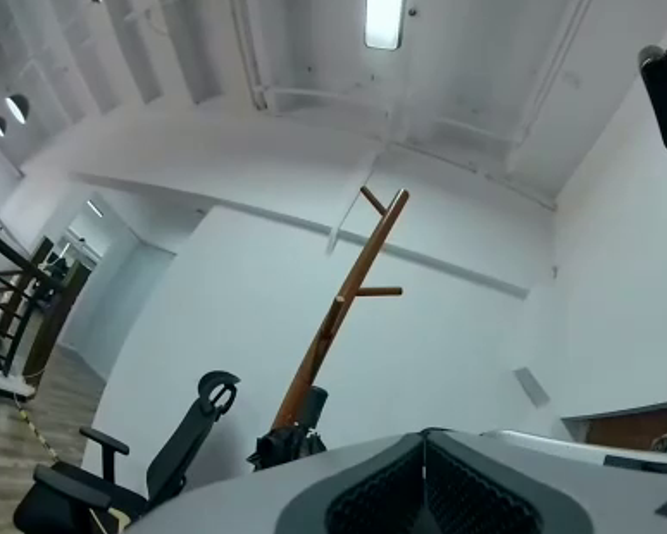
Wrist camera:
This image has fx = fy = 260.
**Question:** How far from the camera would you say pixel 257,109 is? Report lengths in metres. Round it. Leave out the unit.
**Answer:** 2.41

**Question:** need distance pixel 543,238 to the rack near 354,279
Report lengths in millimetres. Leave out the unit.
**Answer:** 1557

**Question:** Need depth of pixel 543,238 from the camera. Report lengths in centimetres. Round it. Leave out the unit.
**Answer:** 132

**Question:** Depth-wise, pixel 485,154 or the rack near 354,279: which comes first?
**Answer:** rack near 354,279

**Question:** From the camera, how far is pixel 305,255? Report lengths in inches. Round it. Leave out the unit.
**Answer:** 60

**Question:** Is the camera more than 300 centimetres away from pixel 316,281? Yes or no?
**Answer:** no

